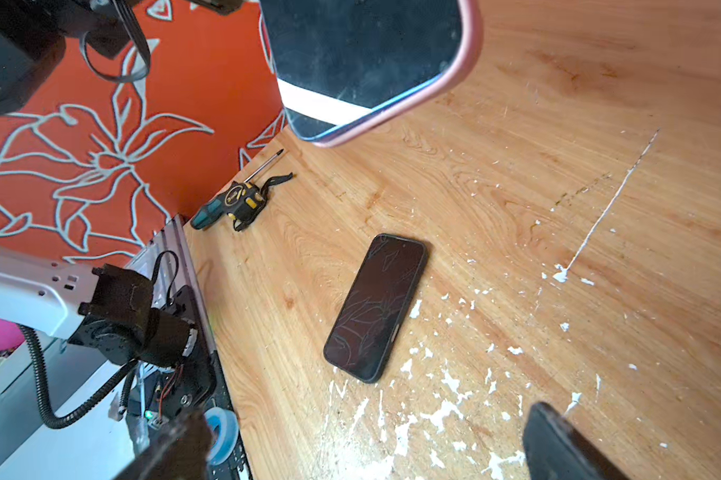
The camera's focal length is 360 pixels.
Distance from the end of the fingers to the phone, please. I need it in centimeters.
Answer:
29.3 centimeters
